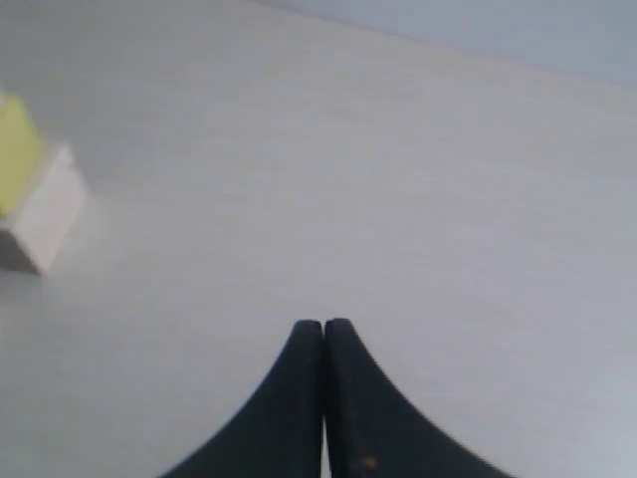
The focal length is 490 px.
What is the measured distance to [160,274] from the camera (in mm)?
442

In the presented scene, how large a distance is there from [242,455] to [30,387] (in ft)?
1.289

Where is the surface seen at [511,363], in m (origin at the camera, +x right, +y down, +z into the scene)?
(0.176, 0.130, 0.449)

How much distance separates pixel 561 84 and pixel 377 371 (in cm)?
67.5

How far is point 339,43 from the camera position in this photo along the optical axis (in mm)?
629

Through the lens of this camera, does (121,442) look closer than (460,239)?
Yes

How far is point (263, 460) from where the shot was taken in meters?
0.063

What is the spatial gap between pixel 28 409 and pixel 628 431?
498 mm

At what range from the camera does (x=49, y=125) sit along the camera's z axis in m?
0.503

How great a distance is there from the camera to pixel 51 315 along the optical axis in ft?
1.347

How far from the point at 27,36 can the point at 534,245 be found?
1.982 ft

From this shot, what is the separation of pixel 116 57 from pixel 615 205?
1.938 ft

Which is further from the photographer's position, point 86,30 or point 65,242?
point 86,30

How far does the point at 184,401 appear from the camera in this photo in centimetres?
39.2

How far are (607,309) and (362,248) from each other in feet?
0.825

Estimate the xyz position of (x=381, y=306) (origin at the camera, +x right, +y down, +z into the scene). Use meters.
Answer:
(0.060, 0.080, 0.458)

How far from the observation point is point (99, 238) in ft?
1.480

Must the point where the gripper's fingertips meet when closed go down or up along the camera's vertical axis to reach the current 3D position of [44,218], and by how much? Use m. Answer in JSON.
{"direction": "up", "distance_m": 0.035}

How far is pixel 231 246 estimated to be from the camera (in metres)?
0.466

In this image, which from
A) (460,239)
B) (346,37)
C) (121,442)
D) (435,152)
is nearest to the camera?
(121,442)

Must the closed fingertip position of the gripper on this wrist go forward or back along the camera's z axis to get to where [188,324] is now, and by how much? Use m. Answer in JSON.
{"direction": "forward", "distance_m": 0.303}

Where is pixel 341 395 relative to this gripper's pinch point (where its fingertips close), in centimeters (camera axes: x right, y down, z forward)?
(0.3, -0.4, -3.7)

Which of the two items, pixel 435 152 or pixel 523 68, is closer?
pixel 435 152

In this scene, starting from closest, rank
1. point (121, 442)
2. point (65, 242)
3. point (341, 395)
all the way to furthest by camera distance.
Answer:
point (341, 395) → point (121, 442) → point (65, 242)

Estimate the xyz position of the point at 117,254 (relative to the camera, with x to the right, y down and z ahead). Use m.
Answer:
(-0.180, 0.031, 0.446)

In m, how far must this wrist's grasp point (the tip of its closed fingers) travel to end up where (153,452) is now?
0.314

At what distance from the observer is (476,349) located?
45.1cm
